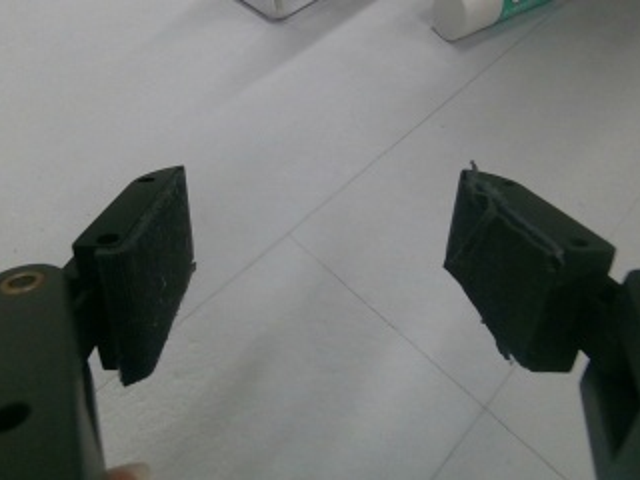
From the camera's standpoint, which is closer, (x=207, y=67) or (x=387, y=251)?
(x=387, y=251)

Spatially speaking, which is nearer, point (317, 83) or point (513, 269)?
point (513, 269)

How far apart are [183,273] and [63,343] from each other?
50 millimetres

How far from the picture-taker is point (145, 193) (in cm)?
9.7

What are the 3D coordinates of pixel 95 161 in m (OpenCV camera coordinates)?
(-0.100, -0.035, 0.186)

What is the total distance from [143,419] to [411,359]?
0.09m

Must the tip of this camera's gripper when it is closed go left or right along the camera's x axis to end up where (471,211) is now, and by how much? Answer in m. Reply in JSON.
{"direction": "right", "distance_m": 0.038}

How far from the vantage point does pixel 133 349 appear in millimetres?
84

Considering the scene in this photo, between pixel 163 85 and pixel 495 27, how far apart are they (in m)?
0.19

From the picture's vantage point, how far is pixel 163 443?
0.434ft

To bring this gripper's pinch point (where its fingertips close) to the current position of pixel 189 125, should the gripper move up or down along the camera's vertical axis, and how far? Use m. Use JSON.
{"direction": "up", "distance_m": 0.049}

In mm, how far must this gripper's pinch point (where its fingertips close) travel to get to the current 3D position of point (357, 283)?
63

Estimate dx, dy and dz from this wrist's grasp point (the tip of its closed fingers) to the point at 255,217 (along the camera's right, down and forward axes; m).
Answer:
(-0.025, -0.005, 0.070)

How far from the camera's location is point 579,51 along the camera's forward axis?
0.24 m

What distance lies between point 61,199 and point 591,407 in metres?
0.19

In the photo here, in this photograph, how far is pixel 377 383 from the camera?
0.15 meters

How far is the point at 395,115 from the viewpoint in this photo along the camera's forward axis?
0.695 feet

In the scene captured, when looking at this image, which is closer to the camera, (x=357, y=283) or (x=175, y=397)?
(x=175, y=397)

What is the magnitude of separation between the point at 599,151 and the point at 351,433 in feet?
0.56

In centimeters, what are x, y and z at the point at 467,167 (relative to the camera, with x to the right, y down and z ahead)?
(6.5, -3.3, 19.8)

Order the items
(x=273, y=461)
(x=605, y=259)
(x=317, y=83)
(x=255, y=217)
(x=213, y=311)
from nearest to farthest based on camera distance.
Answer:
1. (x=605, y=259)
2. (x=273, y=461)
3. (x=213, y=311)
4. (x=255, y=217)
5. (x=317, y=83)

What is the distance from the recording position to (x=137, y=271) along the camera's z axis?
7.9 centimetres

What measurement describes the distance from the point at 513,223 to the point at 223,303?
104mm

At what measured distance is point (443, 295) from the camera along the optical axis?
16.5cm

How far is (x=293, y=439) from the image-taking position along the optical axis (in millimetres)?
136

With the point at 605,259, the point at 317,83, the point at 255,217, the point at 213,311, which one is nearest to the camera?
the point at 605,259

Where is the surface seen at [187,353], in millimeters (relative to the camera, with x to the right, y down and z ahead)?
(-46, 39, 147)
